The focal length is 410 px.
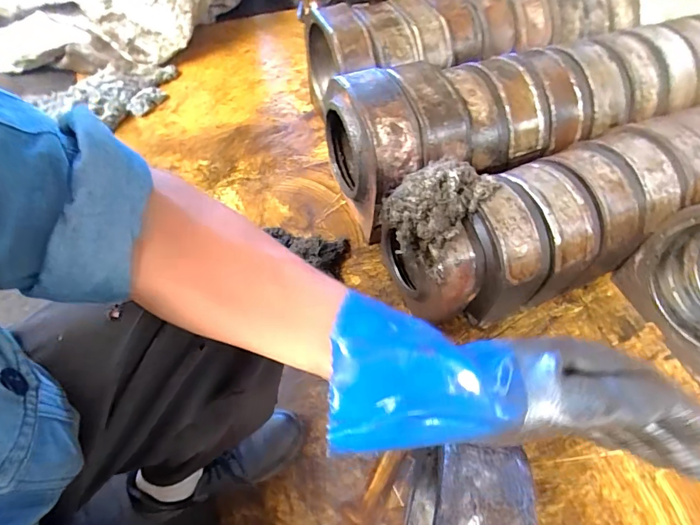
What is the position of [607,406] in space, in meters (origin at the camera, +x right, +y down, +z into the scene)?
(0.144, 0.080, 0.226)

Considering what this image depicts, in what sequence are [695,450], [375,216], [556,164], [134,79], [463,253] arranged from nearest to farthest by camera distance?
[695,450] < [463,253] < [556,164] < [375,216] < [134,79]

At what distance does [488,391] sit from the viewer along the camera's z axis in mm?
236

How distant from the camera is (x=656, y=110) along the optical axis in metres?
0.920

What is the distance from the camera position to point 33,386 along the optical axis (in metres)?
0.244

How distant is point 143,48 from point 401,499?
4.600 ft

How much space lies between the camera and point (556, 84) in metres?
0.887

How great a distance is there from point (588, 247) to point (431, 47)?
0.626 m

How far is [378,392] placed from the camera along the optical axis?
0.238 m

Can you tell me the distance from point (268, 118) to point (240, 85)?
198 millimetres

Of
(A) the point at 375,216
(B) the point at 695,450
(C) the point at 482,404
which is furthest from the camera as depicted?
(A) the point at 375,216

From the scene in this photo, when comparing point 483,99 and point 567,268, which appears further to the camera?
point 483,99

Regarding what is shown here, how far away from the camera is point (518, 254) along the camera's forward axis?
0.688m

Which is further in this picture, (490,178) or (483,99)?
(483,99)

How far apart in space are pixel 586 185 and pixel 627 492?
0.527 m

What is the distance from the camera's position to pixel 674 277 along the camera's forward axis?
829mm

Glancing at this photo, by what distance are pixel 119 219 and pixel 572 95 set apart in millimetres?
947

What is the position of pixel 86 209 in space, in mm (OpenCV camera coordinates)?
(-149, -30, 229)

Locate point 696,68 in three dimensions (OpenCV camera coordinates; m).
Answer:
(0.782, -0.438, 0.915)

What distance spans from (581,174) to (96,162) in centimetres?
77.5

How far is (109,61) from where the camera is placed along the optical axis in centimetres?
122.2

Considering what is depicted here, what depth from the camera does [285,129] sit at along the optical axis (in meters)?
1.192
